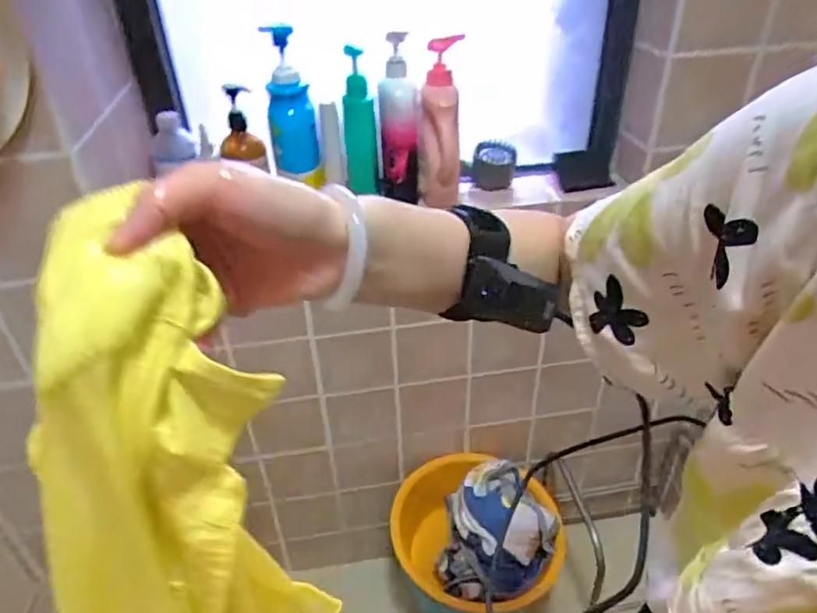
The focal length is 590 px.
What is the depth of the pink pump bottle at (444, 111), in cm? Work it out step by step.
Edges: (444, 37), (438, 208)
Physical size: about 27.2 cm
Size in pixels = sqrt((444 - 438)^2 + (208 - 37)^2) = 171 px
Depth = focal length * physical size / size in pixels = 590 * 27.2 / 171 = 93.8 cm
